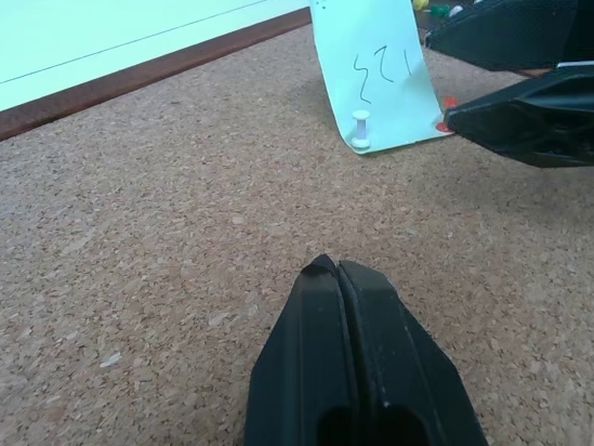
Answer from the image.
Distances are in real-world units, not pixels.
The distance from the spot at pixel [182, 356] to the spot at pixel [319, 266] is 38 millimeters.
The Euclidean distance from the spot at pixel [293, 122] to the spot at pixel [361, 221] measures 62 millimeters.
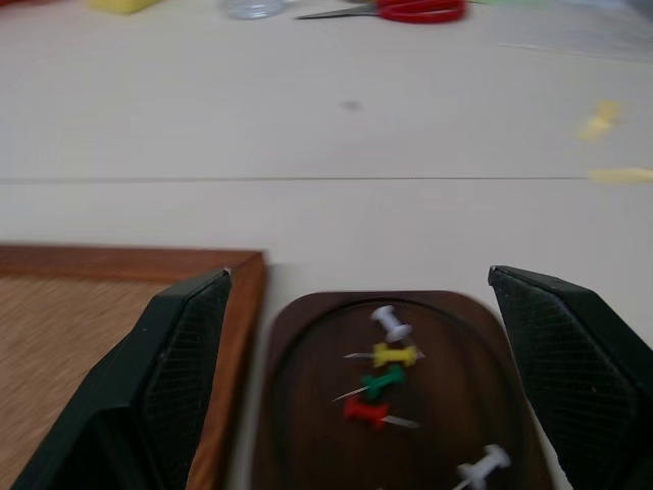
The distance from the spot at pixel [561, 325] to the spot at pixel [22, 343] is 182 millimeters.
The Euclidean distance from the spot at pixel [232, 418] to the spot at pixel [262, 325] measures 41 millimeters.
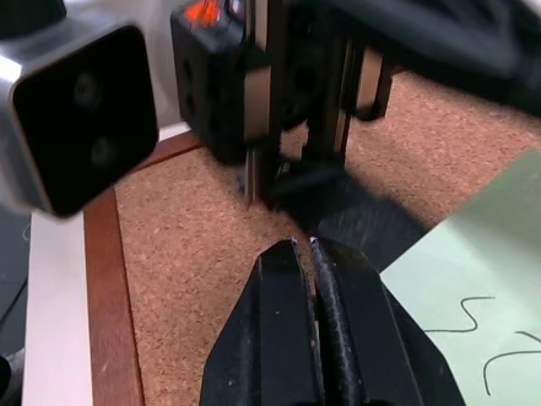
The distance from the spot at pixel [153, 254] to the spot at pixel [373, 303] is 177 millimeters.
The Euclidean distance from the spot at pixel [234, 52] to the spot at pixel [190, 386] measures 125 millimeters.
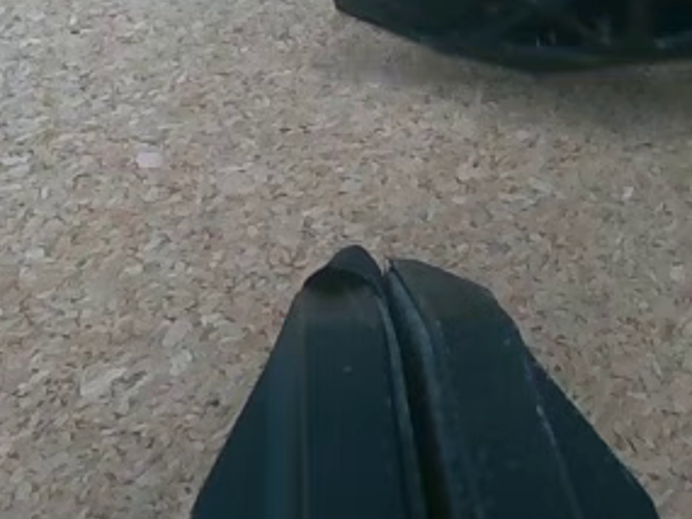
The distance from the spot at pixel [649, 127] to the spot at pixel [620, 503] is 84 millimeters.
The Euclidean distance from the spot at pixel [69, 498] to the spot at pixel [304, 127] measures 62 millimeters.
